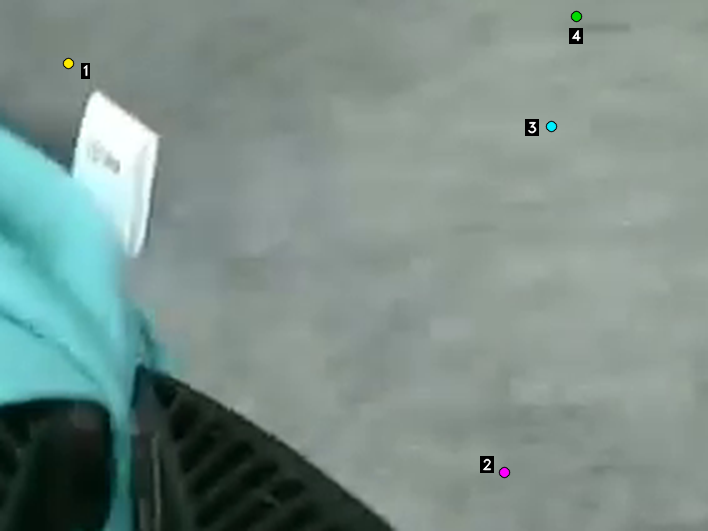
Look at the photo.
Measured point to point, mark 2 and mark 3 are 7.4 centimetres apart.
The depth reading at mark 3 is 22.9 centimetres.
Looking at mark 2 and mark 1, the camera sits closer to mark 1.
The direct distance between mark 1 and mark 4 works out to 9.7 centimetres.
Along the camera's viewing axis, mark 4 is 22.2 centimetres out.
